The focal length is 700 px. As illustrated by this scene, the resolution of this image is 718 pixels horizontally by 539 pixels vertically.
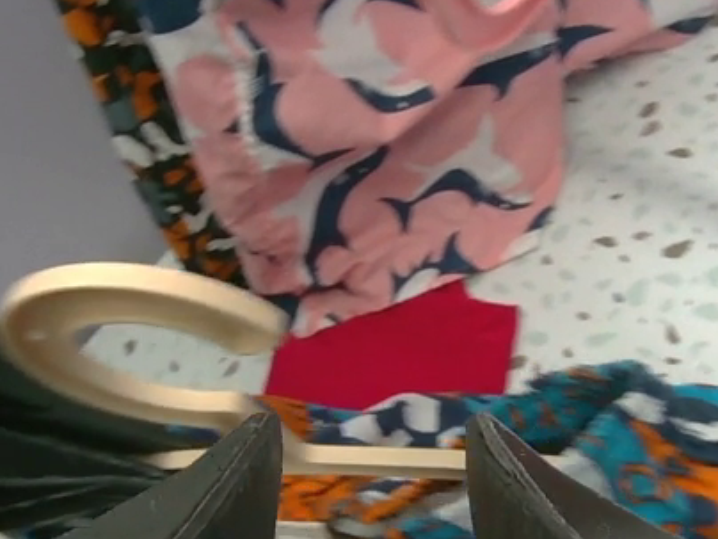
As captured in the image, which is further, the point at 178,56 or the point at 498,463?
the point at 178,56

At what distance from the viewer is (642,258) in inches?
23.06

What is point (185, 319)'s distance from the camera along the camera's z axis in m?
0.153

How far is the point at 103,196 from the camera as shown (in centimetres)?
78.7

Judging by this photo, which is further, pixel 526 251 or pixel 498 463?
pixel 526 251

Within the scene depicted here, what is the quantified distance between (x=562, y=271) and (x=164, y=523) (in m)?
0.565

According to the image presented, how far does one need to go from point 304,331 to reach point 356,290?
6.3 centimetres

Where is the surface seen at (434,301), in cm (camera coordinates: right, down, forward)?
(6.8, 2.9, 62.4)

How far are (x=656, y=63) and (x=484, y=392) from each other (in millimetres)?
372

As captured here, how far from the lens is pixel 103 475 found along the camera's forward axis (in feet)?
0.776

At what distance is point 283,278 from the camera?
2.017 ft

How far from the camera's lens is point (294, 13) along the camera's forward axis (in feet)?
1.635

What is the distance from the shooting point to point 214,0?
1.515ft

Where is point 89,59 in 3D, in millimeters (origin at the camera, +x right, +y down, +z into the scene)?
(-187, -145, 506)

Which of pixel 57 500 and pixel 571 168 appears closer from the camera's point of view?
pixel 57 500

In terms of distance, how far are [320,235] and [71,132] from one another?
306mm

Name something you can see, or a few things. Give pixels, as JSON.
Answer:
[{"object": "hanger bar", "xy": [381, 458]}]

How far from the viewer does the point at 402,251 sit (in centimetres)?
63.9
